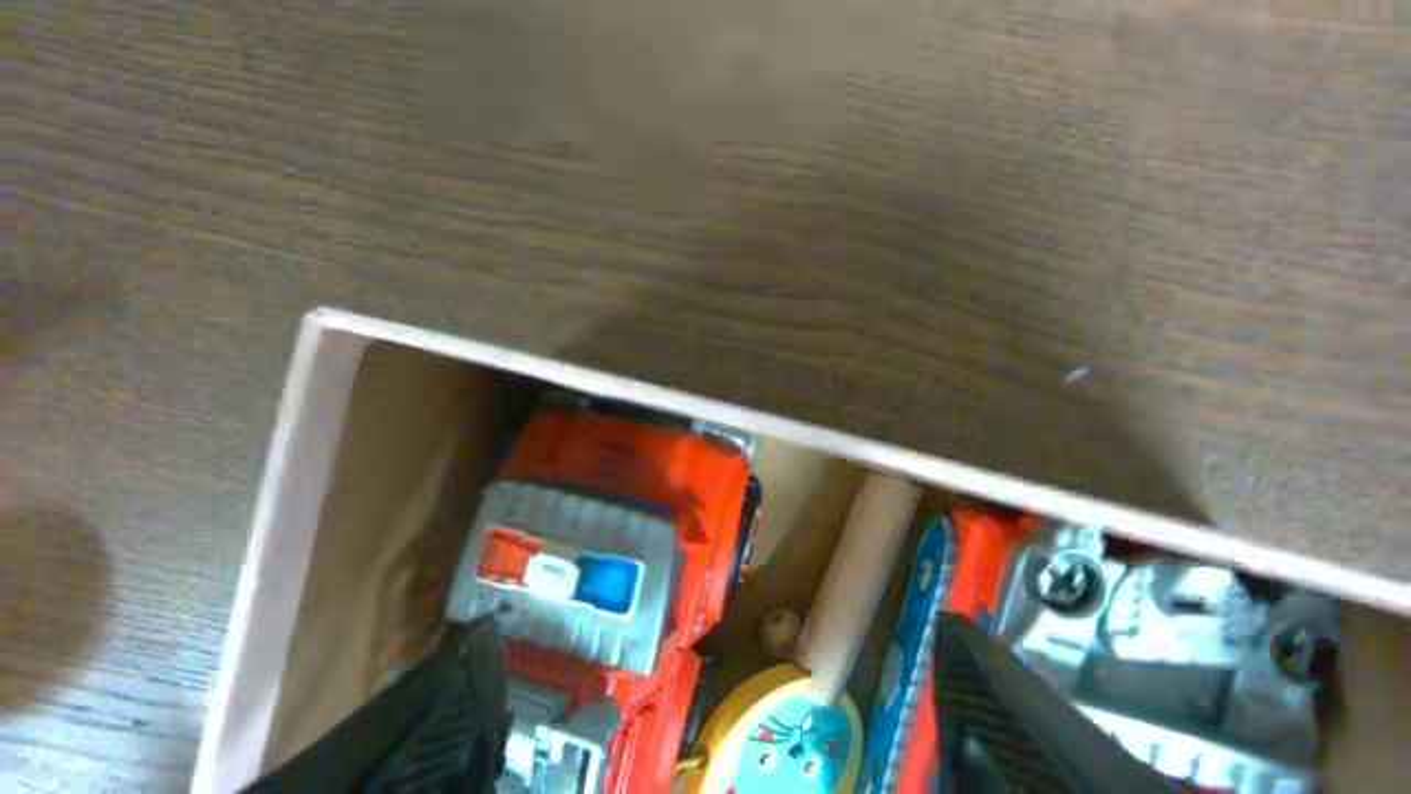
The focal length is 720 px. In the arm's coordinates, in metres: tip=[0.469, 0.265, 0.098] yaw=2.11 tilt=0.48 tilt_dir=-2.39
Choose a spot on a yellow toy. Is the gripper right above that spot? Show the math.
Yellow toy: at (770, 739)
Spot straight below the gripper: (730, 565)
Gap right in the image ≈ 0.009 m
Gap up in the image ≈ -0.044 m
Image right, in the arm's axes = (cos(yaw), sin(yaw)) = (cos(2.11), sin(2.11)) = (-0.513, 0.858)
Image up, in the arm's axes = (-sin(yaw), cos(yaw)) = (-0.858, -0.513)
Move = gap right × image right + gap up × image up = 0.009 × (-0.513, 0.858) + (-0.044) × (-0.858, -0.513) = (0.033, 0.030) m
Target = tip + move = (0.469, 0.265) + (0.033, 0.030) = (0.502, 0.295) m
Length of the move = √(0.033² + 0.030²) = 0.045 m
Lined up (within 0.02 m)? 0.045 ≥ 0.02, so no
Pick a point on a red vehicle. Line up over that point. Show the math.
Red vehicle: at (600, 561)
Spot straight below the gripper: (730, 565)
Gap right in the image ≈ -0.022 m
Gap up in the image ≈ 0.005 m
Image right, in the arm's axes = (cos(yaw), sin(yaw)) = (cos(2.11), sin(2.11)) = (-0.513, 0.858)
Image up, in the arm's axes = (-sin(yaw), cos(yaw)) = (-0.858, -0.513)
Move = gap right × image right + gap up × image up = -0.022 × (-0.513, 0.858) + 0.005 × (-0.858, -0.513) = (0.007, -0.021) m
Target = tip + move = (0.469, 0.265) + (0.007, -0.021) = (0.476, 0.244) m
Length of the move = √(0.007² + (-0.021)²) = 0.022 m
Lined up to begin with (within 0.02 m)? 0.022 ≥ 0.02, so no
